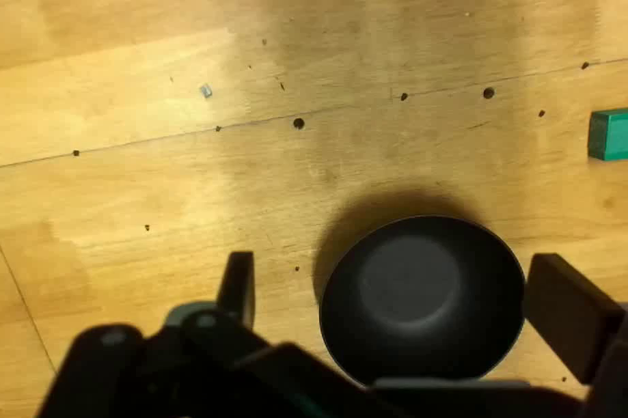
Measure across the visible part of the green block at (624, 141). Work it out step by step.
Real span ≈ 4.1 cm
Endpoints: (624, 108), (624, 160)
Apparent span = 160 − 108 = 52 px
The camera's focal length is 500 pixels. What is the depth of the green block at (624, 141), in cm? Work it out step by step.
Distance = focal length × real span / apparent span = 500 × 4.1 / 52 = 39.4 cm
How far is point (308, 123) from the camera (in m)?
0.43
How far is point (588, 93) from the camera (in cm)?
41.5
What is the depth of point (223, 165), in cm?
44.4
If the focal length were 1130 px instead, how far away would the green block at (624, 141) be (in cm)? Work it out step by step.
Distance = focal length × real span / apparent span = 1130 × 4.1 / 52 = 89.1 cm
